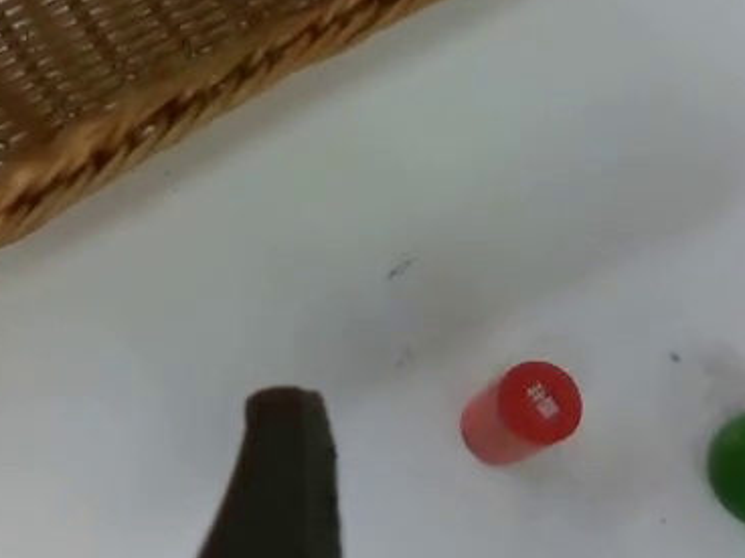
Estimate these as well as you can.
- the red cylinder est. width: 0.026 metres
